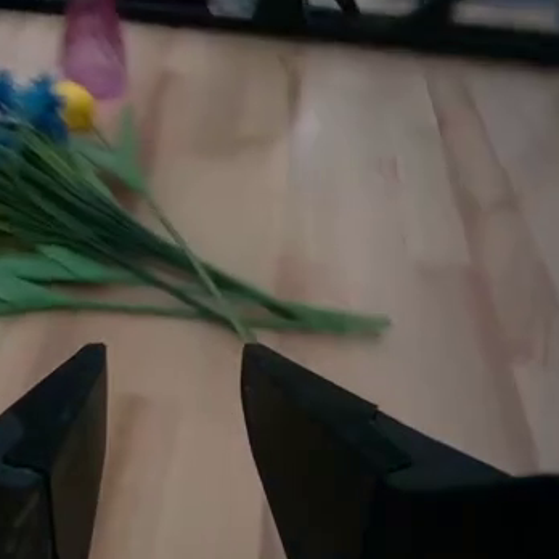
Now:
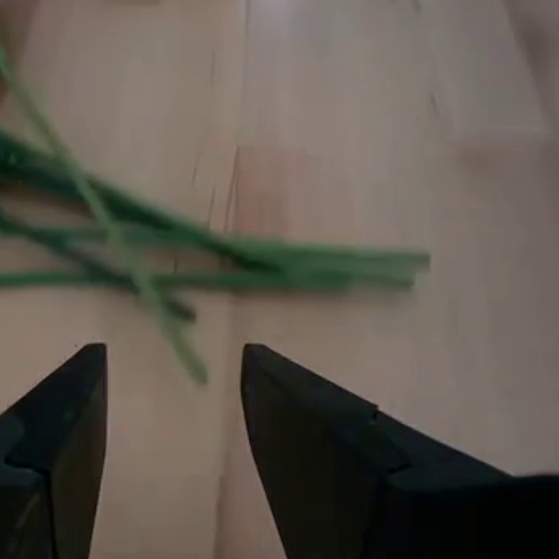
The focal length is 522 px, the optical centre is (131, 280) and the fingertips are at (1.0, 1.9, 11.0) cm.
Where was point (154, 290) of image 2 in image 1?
[241, 326]
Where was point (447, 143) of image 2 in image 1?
[407, 262]
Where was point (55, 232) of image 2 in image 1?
[177, 287]
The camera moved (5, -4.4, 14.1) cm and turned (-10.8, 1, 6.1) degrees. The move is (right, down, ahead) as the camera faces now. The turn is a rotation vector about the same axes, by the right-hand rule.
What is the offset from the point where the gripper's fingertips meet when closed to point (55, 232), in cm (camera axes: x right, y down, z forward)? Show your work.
In image 1: (177, 287)
Lens distortion: small
Corrected for the turn = (177, 287) rotated by (10.8, -1, -6.1) degrees = (164, 183)
Disparity in x = 164 - 55 = 109 px
Pixels from centre = 164 - 131 = 33 px
Depth = (focal length * move right - pixels from centre * move ahead) / disparity = (522 * 5 - 33 * 14.1) / 109 = (2610 - 465.3) / 109 = 2144.7 / 109 = 19.7 cm
Right of the camera = (x - centre x) * depth / focal length = (55 - 131) * 19.7 / 522 = -2.9 cm
Down from the camera = (y - centre y) * depth / focal length = (232 - 280) * 19.7 / 522 = -1.8 cm
From the fingertips = (right, down, depth) - fingertips = (-2.9, -1.8, 19.7) - (1.0, 1.9, 11.0) = (-3.9, -3.7, 8.7) cm
Would the fingertips close on that exact spot? no
